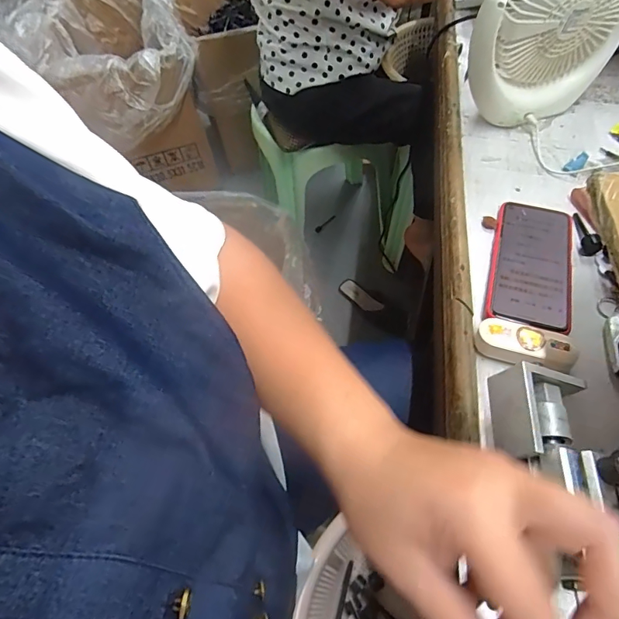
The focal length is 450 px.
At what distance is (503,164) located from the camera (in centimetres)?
52.0

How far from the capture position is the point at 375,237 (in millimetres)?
1392

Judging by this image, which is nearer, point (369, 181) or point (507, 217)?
point (507, 217)

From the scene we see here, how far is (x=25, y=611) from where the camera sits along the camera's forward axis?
0.562 ft

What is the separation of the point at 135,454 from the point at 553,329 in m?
0.347

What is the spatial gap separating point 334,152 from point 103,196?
829 millimetres

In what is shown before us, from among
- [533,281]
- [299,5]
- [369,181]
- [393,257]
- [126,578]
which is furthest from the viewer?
[369,181]

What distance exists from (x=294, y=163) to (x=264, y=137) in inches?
3.49

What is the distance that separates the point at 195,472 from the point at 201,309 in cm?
8.7

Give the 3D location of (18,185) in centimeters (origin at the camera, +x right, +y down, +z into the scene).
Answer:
(-12.1, -5.3, 20.1)

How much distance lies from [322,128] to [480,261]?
60.8cm

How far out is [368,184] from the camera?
155.5cm

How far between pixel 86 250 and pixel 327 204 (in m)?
1.384

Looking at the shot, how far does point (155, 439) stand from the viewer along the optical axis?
218 mm

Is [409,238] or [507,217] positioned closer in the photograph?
[507,217]

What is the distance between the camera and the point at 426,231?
39.87 inches

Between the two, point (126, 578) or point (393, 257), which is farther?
point (393, 257)

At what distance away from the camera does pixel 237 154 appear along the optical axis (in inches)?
57.46

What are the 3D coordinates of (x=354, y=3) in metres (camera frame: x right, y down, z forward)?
(0.081, -0.537, 0.756)

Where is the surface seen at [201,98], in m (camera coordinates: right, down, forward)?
(-0.315, -0.632, 1.351)

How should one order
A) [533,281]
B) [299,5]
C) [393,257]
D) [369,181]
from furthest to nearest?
[369,181] → [393,257] → [299,5] → [533,281]

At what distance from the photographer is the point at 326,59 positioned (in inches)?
32.43

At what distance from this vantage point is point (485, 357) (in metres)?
0.390
